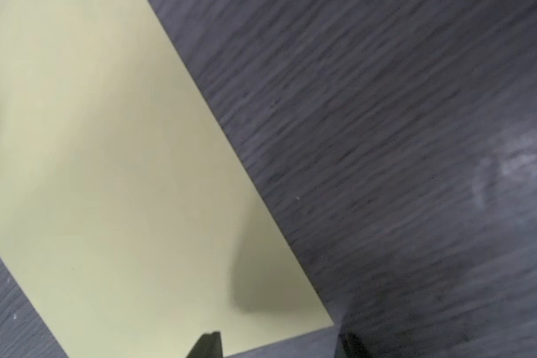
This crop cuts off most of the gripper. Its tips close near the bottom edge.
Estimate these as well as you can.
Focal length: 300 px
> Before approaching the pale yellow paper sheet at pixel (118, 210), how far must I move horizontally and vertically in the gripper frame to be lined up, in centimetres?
6.2 centimetres left, 2.8 centimetres up.
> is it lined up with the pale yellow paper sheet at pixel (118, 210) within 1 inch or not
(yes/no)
No.
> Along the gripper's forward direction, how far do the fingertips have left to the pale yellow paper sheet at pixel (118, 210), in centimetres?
~3.1 centimetres.
